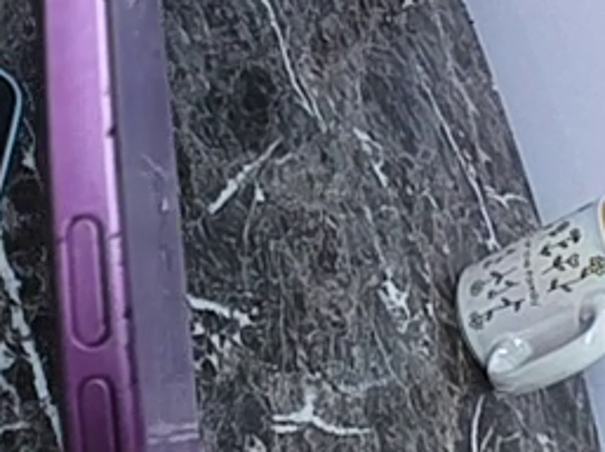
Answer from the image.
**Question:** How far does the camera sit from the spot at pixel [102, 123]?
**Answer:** Close to 2.8 in.

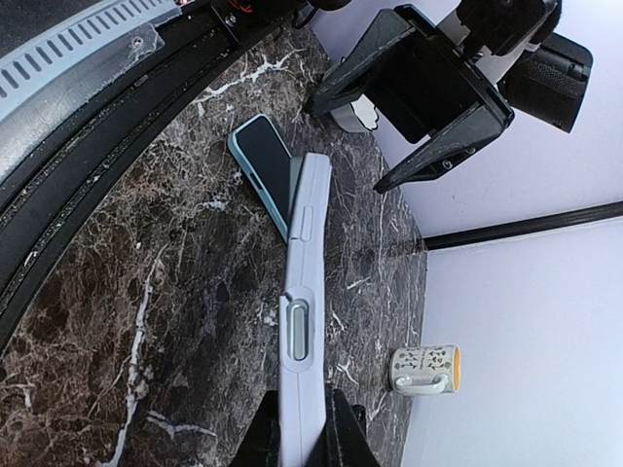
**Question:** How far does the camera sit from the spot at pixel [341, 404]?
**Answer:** Close to 3.1 in.

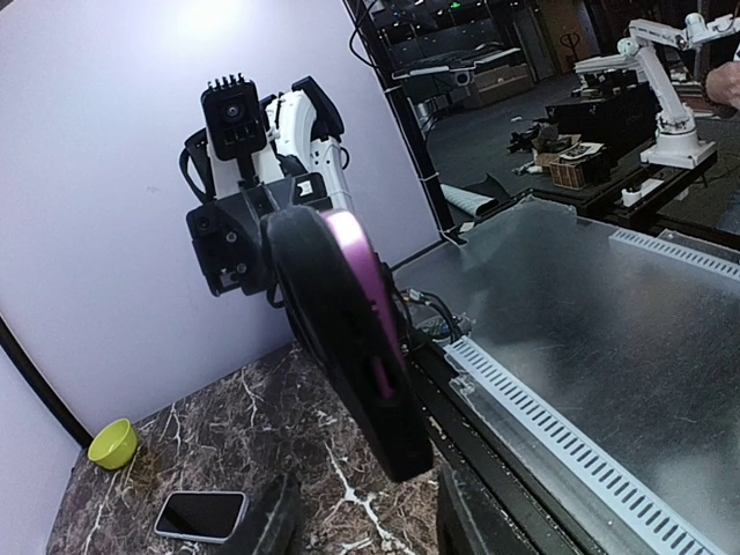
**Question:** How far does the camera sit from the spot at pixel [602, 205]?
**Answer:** Close to 27.6 in.

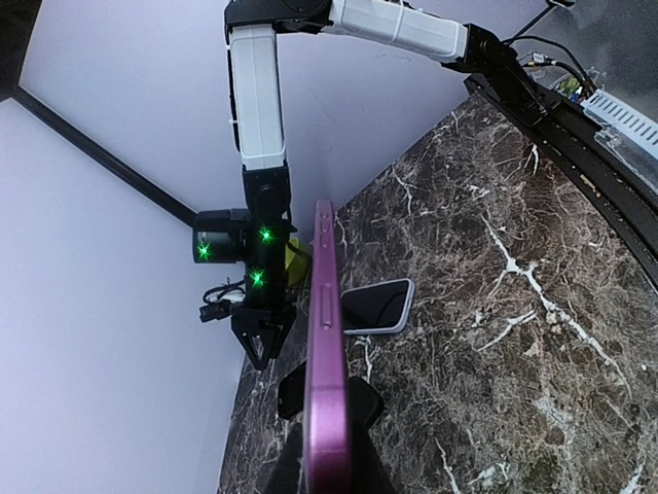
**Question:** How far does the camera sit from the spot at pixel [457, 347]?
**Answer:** Close to 13.5 in.

